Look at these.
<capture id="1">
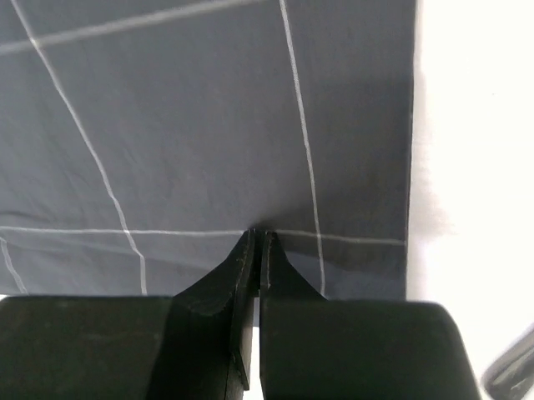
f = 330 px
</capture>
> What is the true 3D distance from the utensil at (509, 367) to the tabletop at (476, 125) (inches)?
4.9in
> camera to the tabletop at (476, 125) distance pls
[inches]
4.0in
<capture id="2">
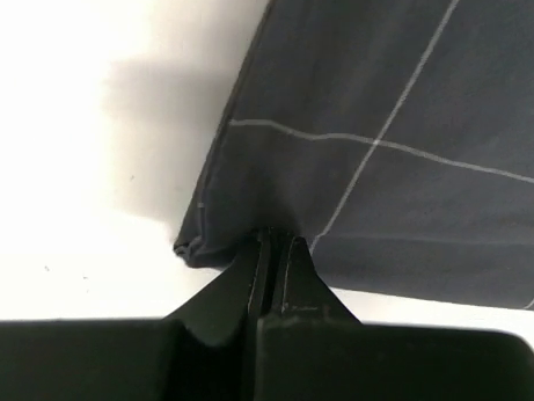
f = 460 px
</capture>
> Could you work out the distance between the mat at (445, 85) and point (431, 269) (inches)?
3.1in
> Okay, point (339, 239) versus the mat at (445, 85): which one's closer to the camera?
The mat at (445, 85)
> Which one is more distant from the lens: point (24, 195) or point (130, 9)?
Point (24, 195)
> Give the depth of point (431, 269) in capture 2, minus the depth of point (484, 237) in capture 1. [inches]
2.0in
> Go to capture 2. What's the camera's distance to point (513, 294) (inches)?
7.3in
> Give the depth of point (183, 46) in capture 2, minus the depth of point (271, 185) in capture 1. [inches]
-1.1in
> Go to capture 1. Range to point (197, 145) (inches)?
5.2in
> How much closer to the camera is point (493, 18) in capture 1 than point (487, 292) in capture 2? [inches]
3.8in
